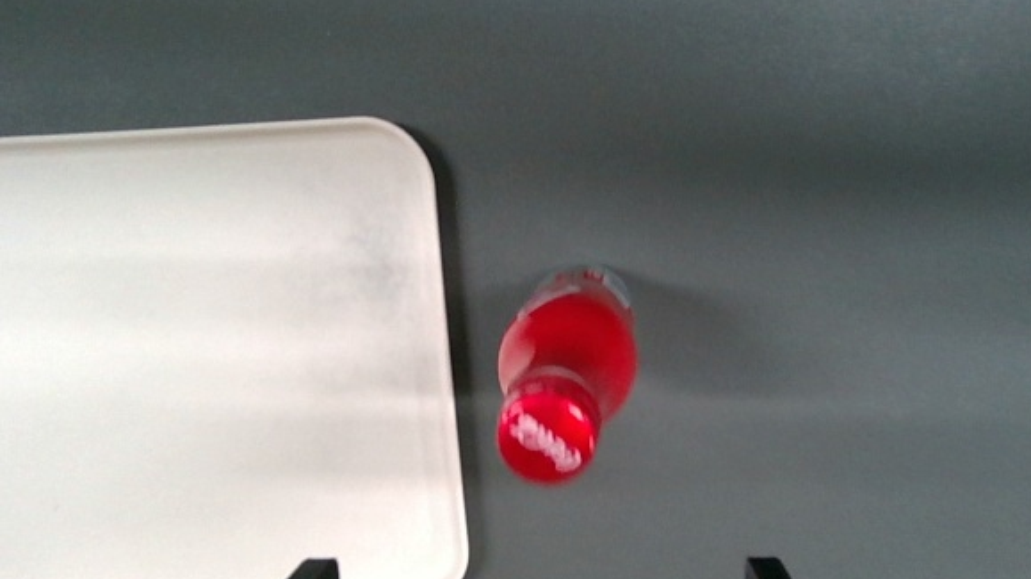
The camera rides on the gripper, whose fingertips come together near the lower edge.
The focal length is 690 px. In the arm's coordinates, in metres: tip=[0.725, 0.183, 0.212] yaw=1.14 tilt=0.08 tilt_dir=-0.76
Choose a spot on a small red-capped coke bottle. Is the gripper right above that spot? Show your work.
Small red-capped coke bottle: pixel (563, 407)
Where the gripper would land: (570, 357)
Error right in the picture ≈ 0.005 m
Error up in the picture ≈ 0.029 m, ignoring height (the point only appears below the landing spot because of the viewpoint)
Picture right, in the arm's axes = (cos(yaw), sin(yaw)) = (cos(1.14), sin(1.14)) = (0.418, 0.909)
Picture up, in the arm's axes = (-sin(yaw), cos(yaw)) = (-0.909, 0.418)
Move = error right × picture right + error up × picture up = 0.005 × (0.418, 0.909) + 0.029 × (-0.909, 0.418) = (-0.024, 0.017) m
New position = tip + move = (0.725, 0.183) + (-0.024, 0.017) = (0.701, 0.200) m
Distance to move = √((-0.024)² + 0.017²) = 0.029 m
Lined up (within 0.02 m)? 0.029 ≥ 0.02, so no
